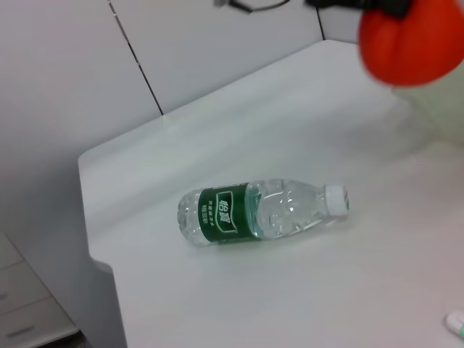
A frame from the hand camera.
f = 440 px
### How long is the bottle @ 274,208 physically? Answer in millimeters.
180 millimetres

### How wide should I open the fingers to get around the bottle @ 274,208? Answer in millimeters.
60 millimetres

